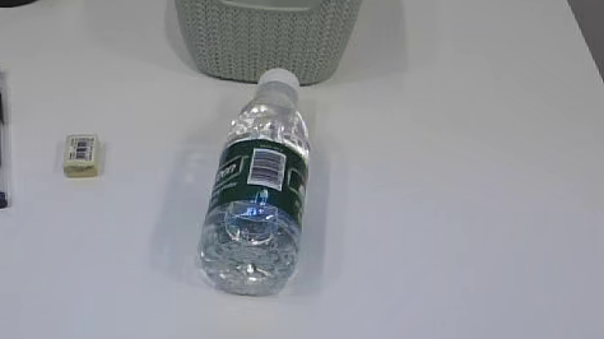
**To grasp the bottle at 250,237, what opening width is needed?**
5.6 cm

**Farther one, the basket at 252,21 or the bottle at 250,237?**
the basket

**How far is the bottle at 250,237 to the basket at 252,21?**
~19.1 cm

